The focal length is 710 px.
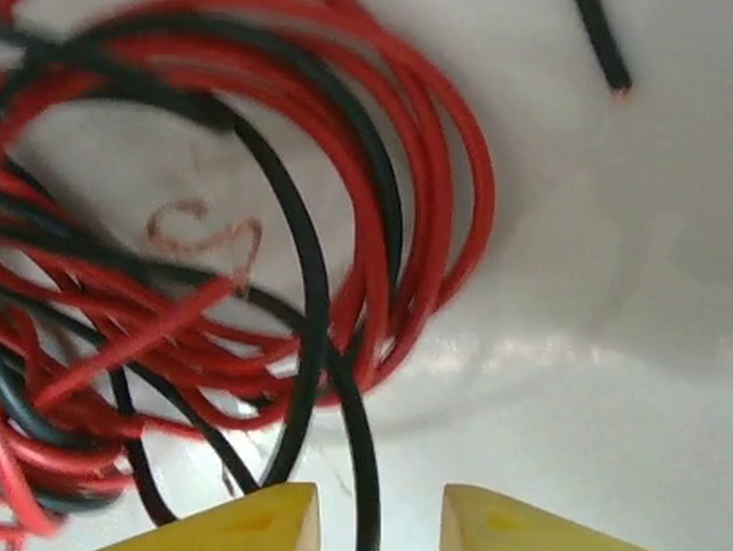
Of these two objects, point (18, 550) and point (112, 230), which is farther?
point (18, 550)

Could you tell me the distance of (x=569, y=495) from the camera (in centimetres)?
12.7

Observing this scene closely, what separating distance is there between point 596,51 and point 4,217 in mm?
115

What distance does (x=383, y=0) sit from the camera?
107mm

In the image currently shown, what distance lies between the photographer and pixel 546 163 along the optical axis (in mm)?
107

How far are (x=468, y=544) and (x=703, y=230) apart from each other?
59 mm

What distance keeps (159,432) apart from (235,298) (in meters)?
0.046

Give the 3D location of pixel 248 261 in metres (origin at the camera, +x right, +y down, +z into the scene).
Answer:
(-0.022, -0.003, 0.134)

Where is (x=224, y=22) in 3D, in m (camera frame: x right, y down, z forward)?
(-0.022, -0.040, 0.110)

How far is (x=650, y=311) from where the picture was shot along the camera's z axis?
10.9 cm

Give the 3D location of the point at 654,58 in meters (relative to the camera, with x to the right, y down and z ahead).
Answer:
(0.040, -0.030, 0.096)

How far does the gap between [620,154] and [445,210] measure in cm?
2.7

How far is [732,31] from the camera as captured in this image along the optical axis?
0.301ft

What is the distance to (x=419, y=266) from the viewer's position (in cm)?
11.6

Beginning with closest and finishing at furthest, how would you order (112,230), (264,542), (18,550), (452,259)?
(264,542) < (452,259) < (112,230) < (18,550)

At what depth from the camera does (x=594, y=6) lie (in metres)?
0.095

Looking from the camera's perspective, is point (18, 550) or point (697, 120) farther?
point (18, 550)

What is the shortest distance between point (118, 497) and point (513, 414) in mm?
92

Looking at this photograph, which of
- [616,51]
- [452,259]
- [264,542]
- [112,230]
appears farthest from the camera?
[112,230]

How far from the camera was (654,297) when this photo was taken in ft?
0.355

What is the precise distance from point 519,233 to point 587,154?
0.65 inches

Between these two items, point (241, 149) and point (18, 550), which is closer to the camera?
point (241, 149)

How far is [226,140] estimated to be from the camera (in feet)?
0.413
